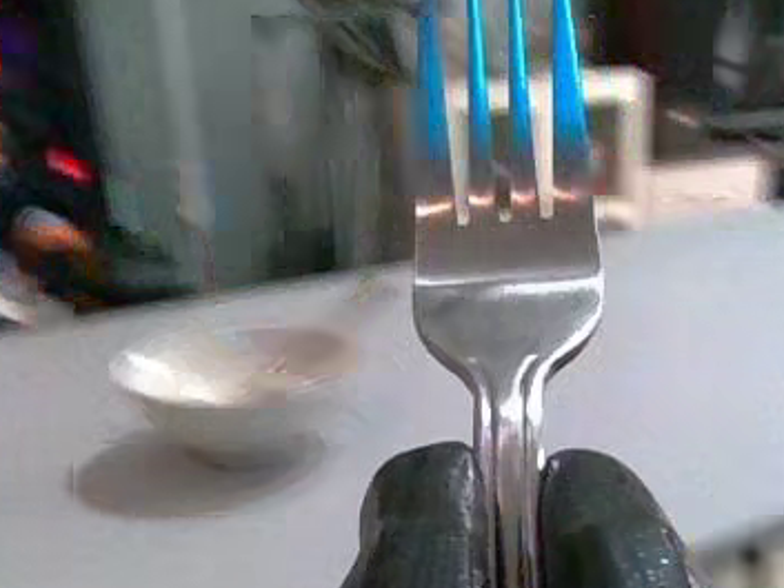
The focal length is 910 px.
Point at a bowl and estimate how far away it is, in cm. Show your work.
Pixel: (209, 407)
Edges: (135, 401), (342, 393)
Span in pixels = √((342 - 135)² + (401 - 393)²) = 207 px
Real span ≈ 11.6 cm
Distance = focal length × real span / span in pixels = 910 × 11.6 / 207 = 51.0 cm
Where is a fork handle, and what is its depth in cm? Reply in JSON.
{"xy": [509, 407], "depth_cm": 11.2}
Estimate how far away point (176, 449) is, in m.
0.573
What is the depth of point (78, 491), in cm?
52.8
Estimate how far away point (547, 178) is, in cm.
13.7
